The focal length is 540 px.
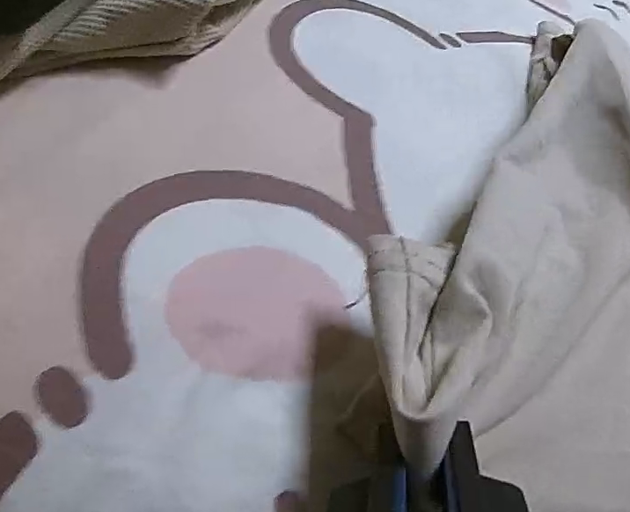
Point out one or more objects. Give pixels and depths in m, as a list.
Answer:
- cream garment [606,264]: 0.178 m
- pink cartoon bedsheet [136,122]: 0.168 m

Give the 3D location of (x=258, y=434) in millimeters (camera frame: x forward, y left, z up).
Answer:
(122, 14, -42)

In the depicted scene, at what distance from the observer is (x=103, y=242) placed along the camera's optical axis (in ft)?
0.458

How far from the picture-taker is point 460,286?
141 millimetres

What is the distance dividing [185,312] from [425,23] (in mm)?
223

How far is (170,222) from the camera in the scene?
0.150m

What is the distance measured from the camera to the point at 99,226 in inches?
5.59

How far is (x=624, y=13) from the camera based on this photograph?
1.415ft

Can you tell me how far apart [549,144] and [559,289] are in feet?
0.241

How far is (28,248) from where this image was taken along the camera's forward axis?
0.132 metres

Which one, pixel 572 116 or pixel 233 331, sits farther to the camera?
pixel 572 116

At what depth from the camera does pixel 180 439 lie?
11.7cm

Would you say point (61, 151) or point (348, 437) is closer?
point (348, 437)

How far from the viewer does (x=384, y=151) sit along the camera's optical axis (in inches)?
7.73

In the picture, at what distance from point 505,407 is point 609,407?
4.3 cm

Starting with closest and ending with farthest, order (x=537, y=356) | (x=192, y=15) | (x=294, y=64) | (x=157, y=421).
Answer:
1. (x=157, y=421)
2. (x=537, y=356)
3. (x=192, y=15)
4. (x=294, y=64)

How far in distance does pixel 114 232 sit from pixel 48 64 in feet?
0.257

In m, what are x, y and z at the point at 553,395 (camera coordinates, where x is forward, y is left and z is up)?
(0.145, -0.070, -0.041)
